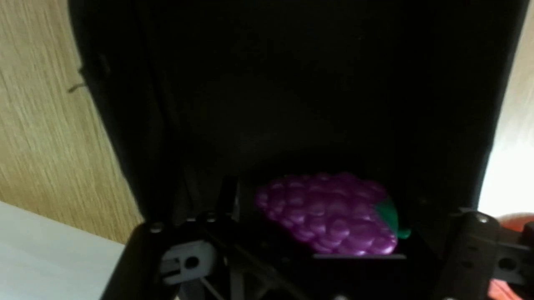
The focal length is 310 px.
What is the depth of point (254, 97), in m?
0.165
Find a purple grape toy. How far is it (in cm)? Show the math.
Pixel: (325, 204)
Edge pixels: (265, 214), (396, 214)
Size in pixels = 396 - 265 = 131 px
Actual size ≈ 6.8 cm
Distance = focal length × actual size / size in pixels = 310 × 6.8 / 131 = 16.1 cm
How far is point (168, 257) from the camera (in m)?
0.098
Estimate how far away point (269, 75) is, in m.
0.161
